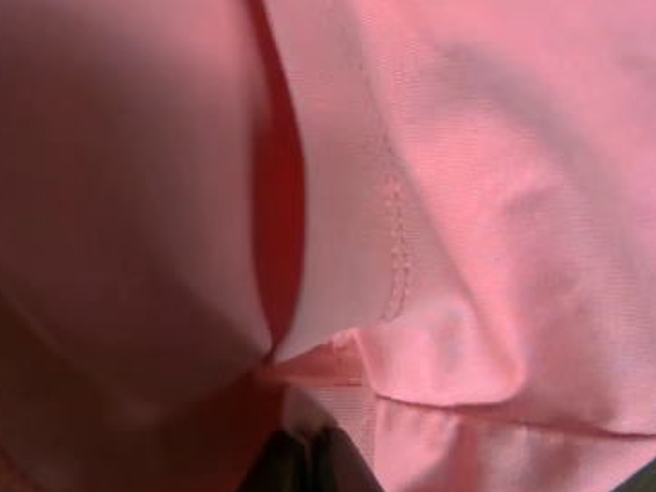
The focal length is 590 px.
**camera to the spot at pixel [346, 141] distance pls
(in cm)**
10.7 centimeters

**camera to the spot at pixel [107, 175] distance pls
(in cm)**
9.1 centimeters

**camera to the spot at pixel [597, 431] distance pls
(in cm)**
13.2 centimeters

**camera to the spot at pixel [327, 400] distance pls
(in cm)**
10.5 centimeters

**camera to the spot at pixel [80, 330] distance pls
(in cm)**
9.0 centimeters

**camera to the spot at pixel [188, 480] distance pls
(in cm)**
9.8 centimeters

**How far is the spot at pixel [655, 321] from where the picture was taken, in cm?**
13.5 centimeters

